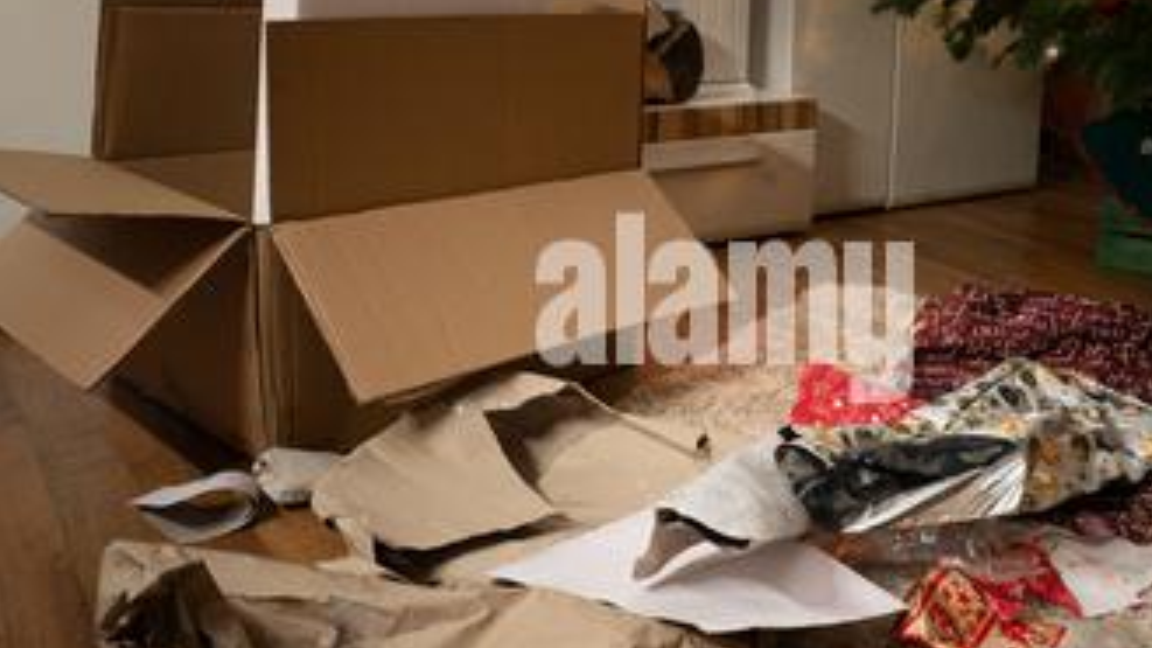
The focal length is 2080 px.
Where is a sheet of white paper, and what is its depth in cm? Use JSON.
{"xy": [709, 586], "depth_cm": 201.0}
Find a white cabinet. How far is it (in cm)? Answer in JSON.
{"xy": [901, 96], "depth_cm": 403.7}
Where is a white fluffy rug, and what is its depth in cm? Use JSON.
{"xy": [1150, 635], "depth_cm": 211.6}
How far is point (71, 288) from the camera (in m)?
2.353
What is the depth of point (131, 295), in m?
2.307
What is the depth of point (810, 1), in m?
3.831
